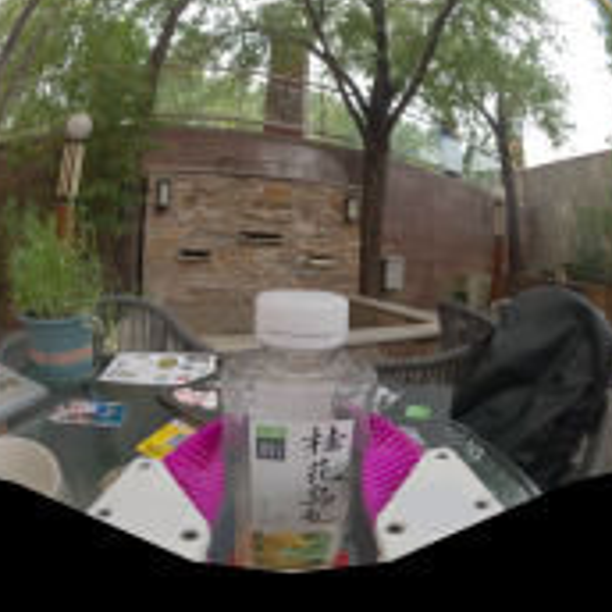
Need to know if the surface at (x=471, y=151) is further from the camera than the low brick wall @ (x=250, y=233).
Yes

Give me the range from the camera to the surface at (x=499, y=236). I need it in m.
About 4.010 m.

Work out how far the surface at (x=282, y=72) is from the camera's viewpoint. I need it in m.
That's 3.177 m.

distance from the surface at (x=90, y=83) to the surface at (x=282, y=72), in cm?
It's about 242.4 cm.

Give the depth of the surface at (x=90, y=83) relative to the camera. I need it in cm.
The camera is 181.4 cm from the surface at (x=90, y=83).

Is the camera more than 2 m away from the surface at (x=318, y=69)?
Yes

